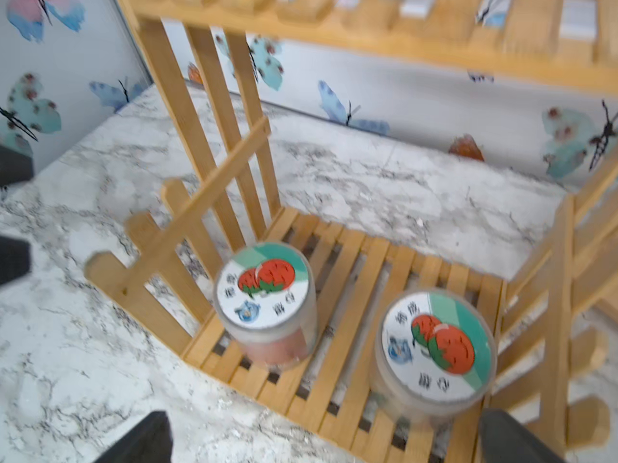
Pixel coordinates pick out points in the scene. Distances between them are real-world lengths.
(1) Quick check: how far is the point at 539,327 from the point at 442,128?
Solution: about 35.1 cm
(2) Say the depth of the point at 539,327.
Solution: about 22.6 cm
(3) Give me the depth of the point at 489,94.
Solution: about 44.4 cm
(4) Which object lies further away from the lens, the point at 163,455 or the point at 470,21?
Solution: the point at 470,21
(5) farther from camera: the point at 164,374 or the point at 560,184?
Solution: the point at 560,184
